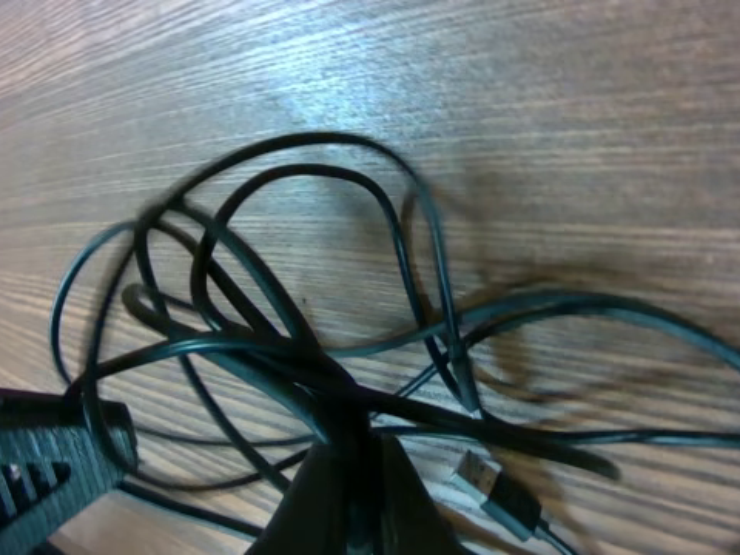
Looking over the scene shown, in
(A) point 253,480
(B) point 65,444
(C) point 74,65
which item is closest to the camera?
(B) point 65,444

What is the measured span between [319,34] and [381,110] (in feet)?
0.122

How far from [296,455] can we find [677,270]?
16.4 cm

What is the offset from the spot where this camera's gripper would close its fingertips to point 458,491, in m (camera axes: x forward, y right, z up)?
(0.080, 0.033, -0.040)

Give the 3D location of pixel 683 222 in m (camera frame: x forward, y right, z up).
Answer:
(0.124, 0.078, 0.014)

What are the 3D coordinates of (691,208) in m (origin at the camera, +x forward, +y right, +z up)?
(0.123, 0.079, 0.017)

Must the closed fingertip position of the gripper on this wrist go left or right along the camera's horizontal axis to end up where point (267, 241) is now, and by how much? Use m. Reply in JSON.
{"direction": "left", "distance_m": 0.040}

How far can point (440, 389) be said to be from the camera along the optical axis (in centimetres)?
17.2

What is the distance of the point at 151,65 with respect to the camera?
22.7 centimetres

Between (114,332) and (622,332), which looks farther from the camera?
(114,332)

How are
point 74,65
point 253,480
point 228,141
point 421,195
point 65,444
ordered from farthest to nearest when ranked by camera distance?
point 74,65 → point 253,480 → point 228,141 → point 421,195 → point 65,444

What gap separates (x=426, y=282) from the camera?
16.8 centimetres

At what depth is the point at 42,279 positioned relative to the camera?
1.084ft

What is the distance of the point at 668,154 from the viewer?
12.4cm

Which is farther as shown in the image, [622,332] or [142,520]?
[142,520]

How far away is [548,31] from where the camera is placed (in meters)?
0.134

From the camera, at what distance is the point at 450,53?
14.9 cm

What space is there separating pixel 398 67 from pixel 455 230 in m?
0.055

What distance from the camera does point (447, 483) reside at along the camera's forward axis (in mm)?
177

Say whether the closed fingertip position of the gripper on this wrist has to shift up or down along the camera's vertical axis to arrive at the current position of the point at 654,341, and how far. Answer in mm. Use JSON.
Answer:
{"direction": "up", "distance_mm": 18}

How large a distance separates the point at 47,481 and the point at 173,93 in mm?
168

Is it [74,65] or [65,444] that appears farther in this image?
[74,65]

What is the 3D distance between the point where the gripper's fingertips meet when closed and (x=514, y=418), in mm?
80

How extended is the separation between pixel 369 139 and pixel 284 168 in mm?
40

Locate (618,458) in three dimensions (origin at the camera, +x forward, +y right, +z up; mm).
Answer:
(143, 71, -52)

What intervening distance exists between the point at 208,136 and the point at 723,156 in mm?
183

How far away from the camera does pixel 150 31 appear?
22.4cm
